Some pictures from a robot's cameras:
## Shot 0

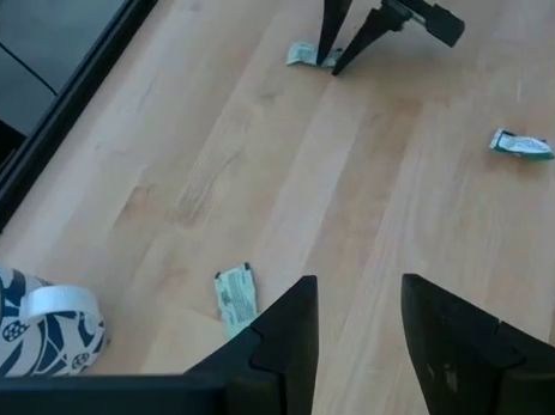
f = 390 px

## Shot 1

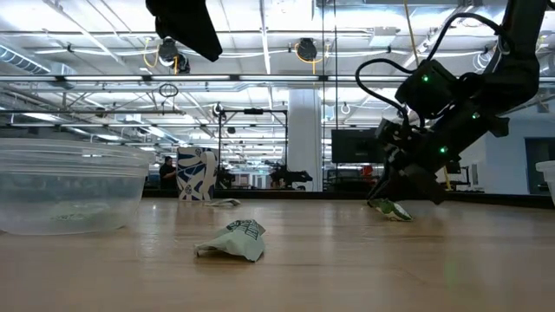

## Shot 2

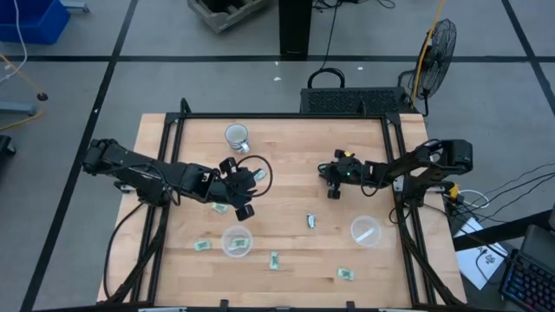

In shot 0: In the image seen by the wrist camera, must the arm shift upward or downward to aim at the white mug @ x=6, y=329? down
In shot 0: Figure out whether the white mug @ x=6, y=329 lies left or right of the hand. left
